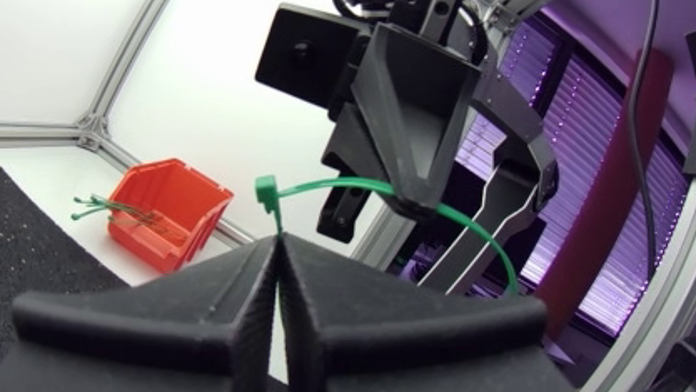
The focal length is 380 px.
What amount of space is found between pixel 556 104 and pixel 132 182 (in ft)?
9.21

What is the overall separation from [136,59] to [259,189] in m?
0.87

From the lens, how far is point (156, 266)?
521mm

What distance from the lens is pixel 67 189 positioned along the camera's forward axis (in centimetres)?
54.0

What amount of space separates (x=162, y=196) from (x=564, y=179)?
2.76 m

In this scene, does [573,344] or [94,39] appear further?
[573,344]

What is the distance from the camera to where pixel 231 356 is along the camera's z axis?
3.9 cm

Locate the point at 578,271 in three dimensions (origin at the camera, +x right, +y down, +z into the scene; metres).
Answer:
(1.403, 0.492, 1.959)

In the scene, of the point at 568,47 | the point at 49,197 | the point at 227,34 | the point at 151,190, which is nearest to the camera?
the point at 49,197

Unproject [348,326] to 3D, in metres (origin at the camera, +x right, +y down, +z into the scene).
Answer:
(0.000, 0.015, 0.043)

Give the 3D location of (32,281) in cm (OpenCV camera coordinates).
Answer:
(-34.2, 11.3, 30.8)

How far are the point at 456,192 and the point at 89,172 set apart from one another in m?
1.50

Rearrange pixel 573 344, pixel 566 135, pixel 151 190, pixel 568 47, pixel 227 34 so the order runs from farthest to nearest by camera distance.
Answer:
pixel 566 135
pixel 568 47
pixel 573 344
pixel 227 34
pixel 151 190

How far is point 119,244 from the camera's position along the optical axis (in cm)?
52.1

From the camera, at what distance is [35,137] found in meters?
0.57

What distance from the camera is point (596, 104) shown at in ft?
8.14

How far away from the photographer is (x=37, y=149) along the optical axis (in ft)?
1.87

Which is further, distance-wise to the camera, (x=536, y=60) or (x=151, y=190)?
(x=536, y=60)

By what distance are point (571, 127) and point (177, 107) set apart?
2743 millimetres

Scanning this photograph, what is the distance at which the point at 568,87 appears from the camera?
2463mm

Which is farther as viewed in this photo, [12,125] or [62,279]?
[12,125]

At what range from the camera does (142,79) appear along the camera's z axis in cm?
76.9

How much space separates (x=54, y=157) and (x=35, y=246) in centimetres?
34.2
